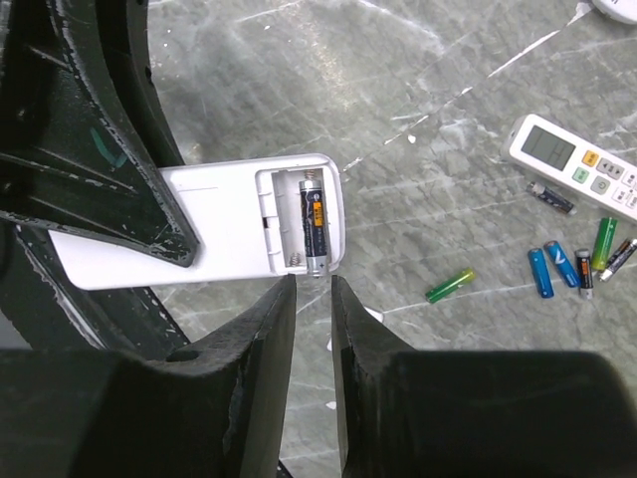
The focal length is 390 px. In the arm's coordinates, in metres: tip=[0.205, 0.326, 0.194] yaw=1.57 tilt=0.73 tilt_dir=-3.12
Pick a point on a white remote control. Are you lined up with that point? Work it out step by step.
White remote control: at (538, 144)
Going straight down, the gripper lands at: (315, 271)
Gap right in the picture ≈ 0.165 m
Gap up in the picture ≈ 0.067 m
Picture right, in the arm's axes = (cos(yaw), sin(yaw)) = (cos(1.57), sin(1.57)) = (0.001, 1.000)
Picture up, in the arm's axes = (-sin(yaw), cos(yaw)) = (-1.000, 0.001)
Move = gap right × picture right + gap up × picture up = 0.165 × (0.001, 1.000) + 0.067 × (-1.000, 0.001) = (-0.067, 0.165) m
Target = tip + move = (0.205, 0.326) + (-0.067, 0.165) = (0.138, 0.491) m
Distance to move = √((-0.067)² + 0.165²) = 0.178 m
Lined up (within 0.02 m)? 0.178 ≥ 0.02, so no
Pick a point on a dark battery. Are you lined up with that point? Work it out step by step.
Dark battery: at (582, 256)
Going straight down, the gripper lands at: (315, 271)
Gap right in the picture ≈ 0.215 m
Gap up in the picture ≈ -0.022 m (measured in the arm's xy plane; from this camera angle, the point appears above the landing spot)
Picture right, in the arm's axes = (cos(yaw), sin(yaw)) = (cos(1.57), sin(1.57)) = (0.001, 1.000)
Picture up, in the arm's axes = (-sin(yaw), cos(yaw)) = (-1.000, 0.001)
Move = gap right × picture right + gap up × picture up = 0.215 × (0.001, 1.000) + (-0.022) × (-1.000, 0.001) = (0.022, 0.215) m
Target = tip + move = (0.205, 0.326) + (0.022, 0.215) = (0.227, 0.541) m
Distance to move = √(0.022² + 0.215²) = 0.216 m
Lined up (within 0.02 m)? 0.216 ≥ 0.02, so no
